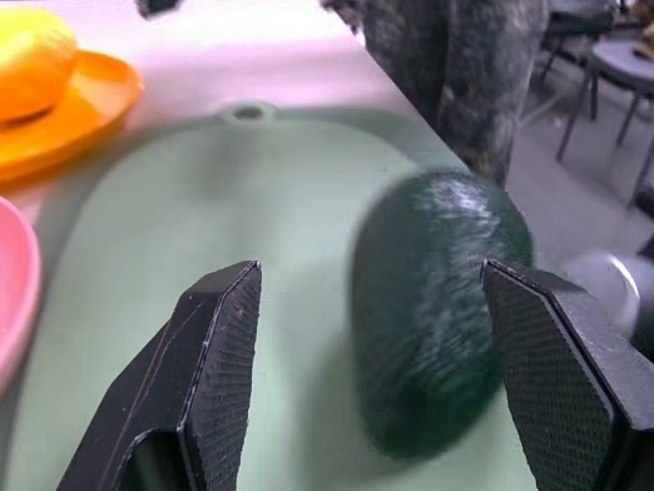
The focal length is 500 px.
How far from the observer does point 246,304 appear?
9.6cm

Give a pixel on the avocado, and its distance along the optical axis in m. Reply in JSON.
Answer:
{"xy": [435, 307], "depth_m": 0.128}

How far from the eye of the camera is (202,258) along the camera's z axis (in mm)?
202

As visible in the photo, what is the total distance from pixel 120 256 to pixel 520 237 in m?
0.15

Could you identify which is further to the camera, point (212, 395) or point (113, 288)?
point (113, 288)

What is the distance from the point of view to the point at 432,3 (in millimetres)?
778

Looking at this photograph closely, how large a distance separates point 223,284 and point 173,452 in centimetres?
3.2

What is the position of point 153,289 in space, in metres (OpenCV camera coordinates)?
(-0.066, 0.017, 0.187)

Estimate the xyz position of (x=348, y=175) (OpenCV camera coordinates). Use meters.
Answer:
(0.011, -0.036, 0.255)

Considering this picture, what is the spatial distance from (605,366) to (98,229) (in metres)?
0.20

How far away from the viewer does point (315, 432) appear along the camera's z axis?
13.9 centimetres

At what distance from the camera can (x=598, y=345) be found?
0.07 m

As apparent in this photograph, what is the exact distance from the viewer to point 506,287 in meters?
0.10

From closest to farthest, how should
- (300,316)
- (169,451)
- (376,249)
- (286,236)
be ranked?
(169,451)
(376,249)
(300,316)
(286,236)

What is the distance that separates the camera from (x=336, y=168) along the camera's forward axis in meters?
0.26

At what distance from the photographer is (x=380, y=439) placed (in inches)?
5.13

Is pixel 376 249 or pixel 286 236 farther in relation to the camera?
pixel 286 236

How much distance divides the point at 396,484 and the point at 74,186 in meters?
0.21
